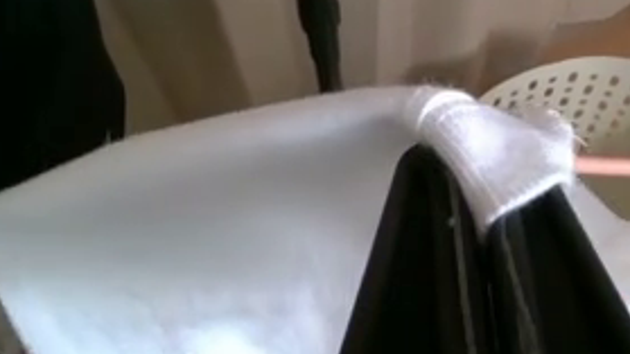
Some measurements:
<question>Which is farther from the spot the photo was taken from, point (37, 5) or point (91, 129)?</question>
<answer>Farther: point (91, 129)</answer>
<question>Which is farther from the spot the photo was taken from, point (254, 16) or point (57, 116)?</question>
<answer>Farther: point (254, 16)</answer>
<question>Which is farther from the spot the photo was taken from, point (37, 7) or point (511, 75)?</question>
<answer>Farther: point (511, 75)</answer>
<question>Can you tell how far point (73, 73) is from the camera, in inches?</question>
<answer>The camera is 25.4 inches from point (73, 73).</answer>
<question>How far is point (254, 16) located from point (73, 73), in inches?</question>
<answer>They're about 12.8 inches apart.</answer>
